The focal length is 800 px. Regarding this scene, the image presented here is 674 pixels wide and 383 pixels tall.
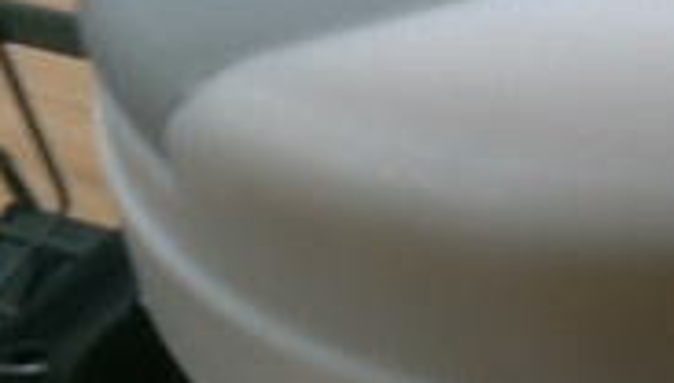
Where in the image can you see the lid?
(624, 90)

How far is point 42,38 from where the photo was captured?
0.175m

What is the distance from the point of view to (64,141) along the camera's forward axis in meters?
0.304

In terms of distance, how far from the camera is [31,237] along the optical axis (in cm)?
20.7

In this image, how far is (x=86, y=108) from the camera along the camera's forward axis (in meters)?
0.318
